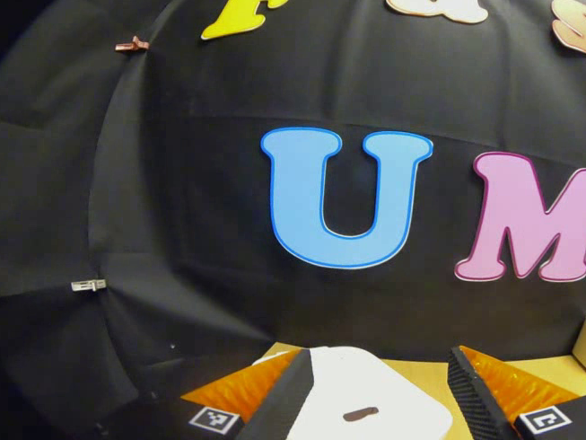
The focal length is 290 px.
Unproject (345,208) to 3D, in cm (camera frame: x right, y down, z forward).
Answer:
(10.1, -2.5, 54.4)

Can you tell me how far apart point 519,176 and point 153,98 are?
0.881m

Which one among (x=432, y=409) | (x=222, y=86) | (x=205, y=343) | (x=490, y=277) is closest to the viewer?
(x=432, y=409)

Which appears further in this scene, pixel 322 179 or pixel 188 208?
pixel 188 208

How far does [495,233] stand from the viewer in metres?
0.444

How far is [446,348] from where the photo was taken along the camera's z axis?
0.579 meters

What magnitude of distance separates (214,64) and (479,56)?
1.885 feet

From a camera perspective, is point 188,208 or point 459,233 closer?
point 459,233

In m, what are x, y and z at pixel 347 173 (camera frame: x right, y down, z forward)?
(0.100, -0.099, 0.525)

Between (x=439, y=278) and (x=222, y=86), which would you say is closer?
(x=439, y=278)

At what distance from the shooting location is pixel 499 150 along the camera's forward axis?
1.325 feet

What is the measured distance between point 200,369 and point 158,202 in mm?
546

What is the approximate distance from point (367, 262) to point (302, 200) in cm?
19.1

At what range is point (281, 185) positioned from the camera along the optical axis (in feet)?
1.885

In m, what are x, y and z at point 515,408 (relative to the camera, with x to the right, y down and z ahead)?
(0.069, 0.076, 0.056)

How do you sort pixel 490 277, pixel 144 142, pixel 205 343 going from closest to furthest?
pixel 490 277 < pixel 144 142 < pixel 205 343

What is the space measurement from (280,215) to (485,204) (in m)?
0.406

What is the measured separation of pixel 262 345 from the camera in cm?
77.7

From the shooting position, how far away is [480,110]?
40.4cm

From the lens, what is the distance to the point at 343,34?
1.540 ft

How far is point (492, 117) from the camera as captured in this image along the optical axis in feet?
1.302

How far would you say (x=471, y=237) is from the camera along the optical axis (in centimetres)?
46.9

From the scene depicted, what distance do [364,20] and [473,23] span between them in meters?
0.225
